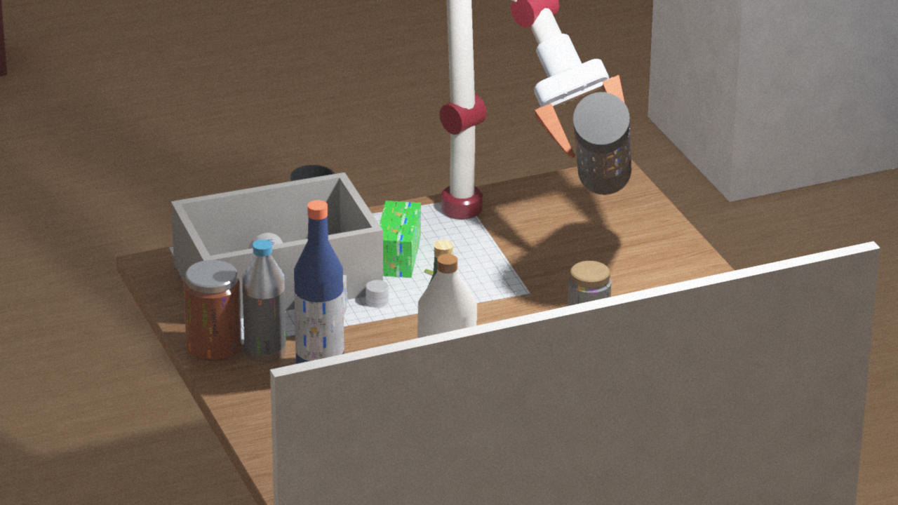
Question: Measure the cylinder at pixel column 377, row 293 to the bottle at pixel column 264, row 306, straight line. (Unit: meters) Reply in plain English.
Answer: Going straight from the cylinder at pixel column 377, row 293 to the bottle at pixel column 264, row 306 covers 0.25 m.

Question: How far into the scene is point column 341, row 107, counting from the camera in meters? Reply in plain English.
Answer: Measured from the camera, point column 341, row 107 is 7.23 m away.

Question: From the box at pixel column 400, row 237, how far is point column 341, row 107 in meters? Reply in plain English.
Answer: distance from the box at pixel column 400, row 237 to point column 341, row 107 is roughly 2.22 m

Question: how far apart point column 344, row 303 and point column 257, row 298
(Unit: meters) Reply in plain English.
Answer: Point column 344, row 303 and point column 257, row 298 sit about 0.21 m from each other.

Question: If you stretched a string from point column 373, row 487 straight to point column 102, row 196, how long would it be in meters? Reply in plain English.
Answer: As the crow flies, point column 373, row 487 to point column 102, row 196 is 2.54 m.

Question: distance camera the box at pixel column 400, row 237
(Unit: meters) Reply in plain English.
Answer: From the look of it, the box at pixel column 400, row 237 is 5.04 m from the camera.

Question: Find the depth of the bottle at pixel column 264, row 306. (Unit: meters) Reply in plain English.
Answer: The range from the camera to the bottle at pixel column 264, row 306 is 4.79 m.

